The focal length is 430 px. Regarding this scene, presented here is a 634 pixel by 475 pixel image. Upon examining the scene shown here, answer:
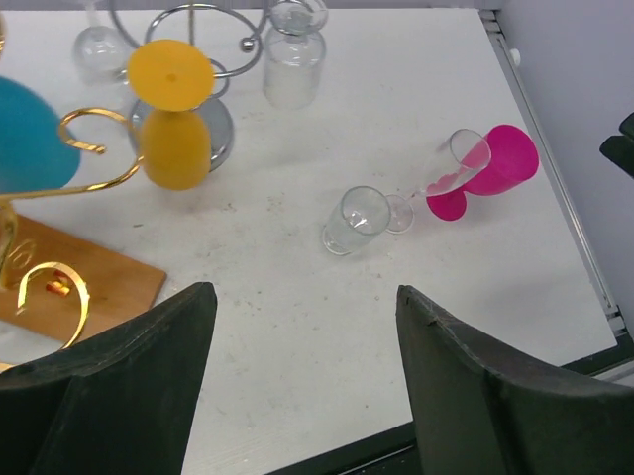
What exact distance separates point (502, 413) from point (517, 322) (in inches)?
27.24

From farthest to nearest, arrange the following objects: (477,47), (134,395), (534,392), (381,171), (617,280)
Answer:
(477,47), (617,280), (381,171), (134,395), (534,392)

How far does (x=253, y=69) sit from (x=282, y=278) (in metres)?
0.347

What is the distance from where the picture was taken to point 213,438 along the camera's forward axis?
0.521 meters

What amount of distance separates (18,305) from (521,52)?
98.5 cm

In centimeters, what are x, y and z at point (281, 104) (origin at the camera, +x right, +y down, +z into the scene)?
(-4.1, -15.7, 50.6)

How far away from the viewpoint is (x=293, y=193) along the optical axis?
648 mm

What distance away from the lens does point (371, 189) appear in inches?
21.79

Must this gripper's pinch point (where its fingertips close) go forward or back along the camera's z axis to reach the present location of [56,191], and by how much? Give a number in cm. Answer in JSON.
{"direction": "forward", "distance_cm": 23.7}

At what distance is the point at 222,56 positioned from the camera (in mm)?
687

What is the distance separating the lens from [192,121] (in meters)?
0.458

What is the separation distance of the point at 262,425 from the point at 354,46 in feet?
2.085

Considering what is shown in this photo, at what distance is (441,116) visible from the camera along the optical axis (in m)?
0.768

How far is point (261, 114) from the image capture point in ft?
2.211

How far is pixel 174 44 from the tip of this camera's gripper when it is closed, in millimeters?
338

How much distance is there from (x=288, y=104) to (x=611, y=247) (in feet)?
2.165

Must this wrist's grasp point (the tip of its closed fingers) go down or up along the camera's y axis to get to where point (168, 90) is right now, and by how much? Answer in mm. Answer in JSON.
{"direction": "up", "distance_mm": 149}

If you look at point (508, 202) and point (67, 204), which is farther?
point (508, 202)

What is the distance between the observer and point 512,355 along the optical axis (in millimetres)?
85

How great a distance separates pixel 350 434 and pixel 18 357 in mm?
416

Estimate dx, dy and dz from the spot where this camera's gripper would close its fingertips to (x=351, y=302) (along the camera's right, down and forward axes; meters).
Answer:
(0.054, 0.075, 0.469)

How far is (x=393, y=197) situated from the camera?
0.688 metres

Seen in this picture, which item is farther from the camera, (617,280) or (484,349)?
(617,280)

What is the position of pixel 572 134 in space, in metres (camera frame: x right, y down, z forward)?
(0.488, -0.198, 0.812)

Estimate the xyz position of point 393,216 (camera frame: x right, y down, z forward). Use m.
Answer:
(0.122, -0.034, 0.678)

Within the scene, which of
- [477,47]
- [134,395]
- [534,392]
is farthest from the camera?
[477,47]
